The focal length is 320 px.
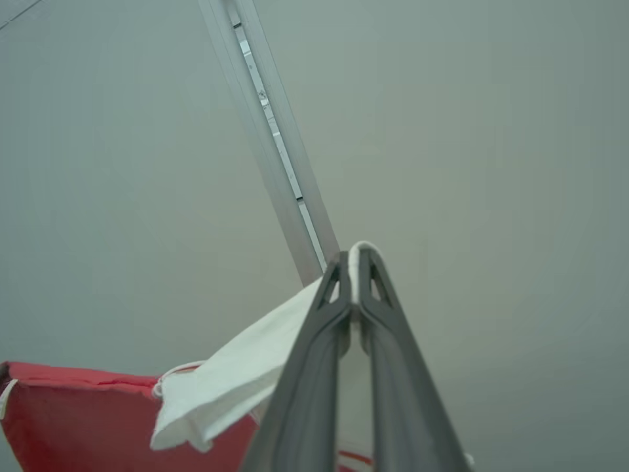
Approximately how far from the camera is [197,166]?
559 millimetres

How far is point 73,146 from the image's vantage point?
0.603 meters

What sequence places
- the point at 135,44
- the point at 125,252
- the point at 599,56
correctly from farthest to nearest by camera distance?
the point at 125,252 → the point at 135,44 → the point at 599,56

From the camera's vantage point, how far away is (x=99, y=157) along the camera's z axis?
1.952ft

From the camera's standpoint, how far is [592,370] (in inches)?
18.25

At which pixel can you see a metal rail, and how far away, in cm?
(272, 144), 53.3 cm

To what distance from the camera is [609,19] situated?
0.387m

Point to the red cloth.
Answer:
(89, 420)

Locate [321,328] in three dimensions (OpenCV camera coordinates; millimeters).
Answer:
(2, 21, 75)

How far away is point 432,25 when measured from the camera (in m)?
0.446

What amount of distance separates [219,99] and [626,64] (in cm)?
60.1

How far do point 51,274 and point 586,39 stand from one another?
3.272 ft

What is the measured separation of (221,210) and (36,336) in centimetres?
51.4

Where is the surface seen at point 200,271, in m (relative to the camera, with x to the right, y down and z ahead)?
(-0.202, 0.062, 0.589)

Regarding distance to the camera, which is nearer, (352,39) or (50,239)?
(352,39)

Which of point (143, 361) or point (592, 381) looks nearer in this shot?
point (592, 381)

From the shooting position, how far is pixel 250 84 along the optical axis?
20.50 inches

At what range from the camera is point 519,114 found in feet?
1.429

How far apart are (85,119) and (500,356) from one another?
2.685 ft
